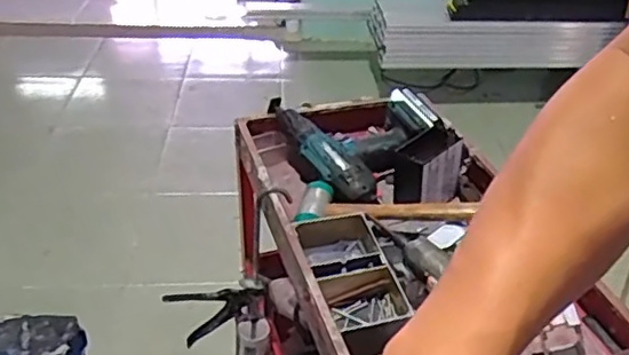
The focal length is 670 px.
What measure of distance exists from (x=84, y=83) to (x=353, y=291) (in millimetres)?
2084

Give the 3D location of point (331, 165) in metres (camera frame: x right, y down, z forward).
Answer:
(0.026, -0.019, 1.011)

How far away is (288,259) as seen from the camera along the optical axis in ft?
2.978

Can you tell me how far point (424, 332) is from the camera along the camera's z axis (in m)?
0.330

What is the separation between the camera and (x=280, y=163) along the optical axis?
1111 mm

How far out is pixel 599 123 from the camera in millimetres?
350

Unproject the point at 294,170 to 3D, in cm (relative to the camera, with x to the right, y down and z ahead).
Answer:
(-3.2, -1.3, 110.0)

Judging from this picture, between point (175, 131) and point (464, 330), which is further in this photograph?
point (175, 131)

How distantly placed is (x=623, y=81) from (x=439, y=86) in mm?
2336

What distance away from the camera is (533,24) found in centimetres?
235.4

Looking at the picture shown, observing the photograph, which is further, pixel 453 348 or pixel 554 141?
pixel 554 141

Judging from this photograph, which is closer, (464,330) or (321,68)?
(464,330)

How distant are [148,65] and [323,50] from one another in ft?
2.447

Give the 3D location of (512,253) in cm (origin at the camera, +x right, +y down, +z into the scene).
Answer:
(9.9, 3.8, 33.3)

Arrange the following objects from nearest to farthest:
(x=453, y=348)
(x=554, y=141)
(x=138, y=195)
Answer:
(x=453, y=348) < (x=554, y=141) < (x=138, y=195)

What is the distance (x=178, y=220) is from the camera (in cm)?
197.3

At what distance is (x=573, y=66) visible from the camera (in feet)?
8.638

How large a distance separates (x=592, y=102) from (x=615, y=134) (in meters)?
0.028

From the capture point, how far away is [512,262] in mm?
330

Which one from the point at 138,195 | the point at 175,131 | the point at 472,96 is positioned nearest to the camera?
the point at 138,195

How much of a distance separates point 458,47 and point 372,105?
1.270 metres

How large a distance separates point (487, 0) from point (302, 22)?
2.553ft

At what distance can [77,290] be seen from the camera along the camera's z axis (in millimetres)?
1755
